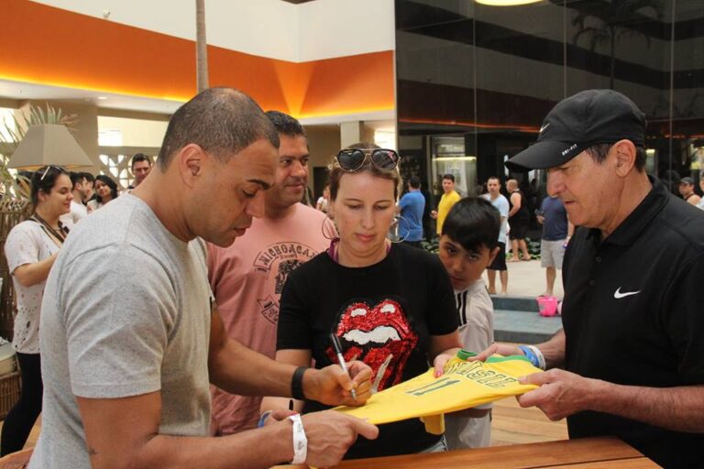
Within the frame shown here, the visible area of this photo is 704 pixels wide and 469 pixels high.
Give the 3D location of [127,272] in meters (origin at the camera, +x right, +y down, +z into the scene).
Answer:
(-0.39, 0.07, 1.11)

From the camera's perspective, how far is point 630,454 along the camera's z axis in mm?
1433

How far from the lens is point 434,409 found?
1342mm

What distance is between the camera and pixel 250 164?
1.31 metres

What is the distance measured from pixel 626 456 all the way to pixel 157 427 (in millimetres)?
1021

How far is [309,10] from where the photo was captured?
1579 cm

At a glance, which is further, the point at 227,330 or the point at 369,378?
the point at 227,330

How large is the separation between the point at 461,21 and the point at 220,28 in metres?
5.22

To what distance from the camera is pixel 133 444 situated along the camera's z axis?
1092 mm

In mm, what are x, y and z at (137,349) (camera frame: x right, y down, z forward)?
(-373, 199, 1096)

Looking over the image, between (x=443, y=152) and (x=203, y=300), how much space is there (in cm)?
1275

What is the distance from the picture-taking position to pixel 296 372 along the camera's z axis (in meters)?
1.59

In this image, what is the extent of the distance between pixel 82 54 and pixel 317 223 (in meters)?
10.3

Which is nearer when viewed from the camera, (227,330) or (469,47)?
(227,330)

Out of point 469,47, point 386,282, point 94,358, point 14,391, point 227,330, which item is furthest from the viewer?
point 469,47

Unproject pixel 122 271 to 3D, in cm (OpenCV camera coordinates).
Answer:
(-40, 7, 111)

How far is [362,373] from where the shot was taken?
4.79ft

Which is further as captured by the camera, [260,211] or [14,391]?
[14,391]

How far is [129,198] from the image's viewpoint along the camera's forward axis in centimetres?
129

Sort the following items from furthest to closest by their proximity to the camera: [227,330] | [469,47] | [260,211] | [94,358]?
[469,47], [227,330], [260,211], [94,358]

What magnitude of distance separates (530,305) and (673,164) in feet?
15.8

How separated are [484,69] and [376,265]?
12066 mm

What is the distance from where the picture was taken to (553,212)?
302 inches
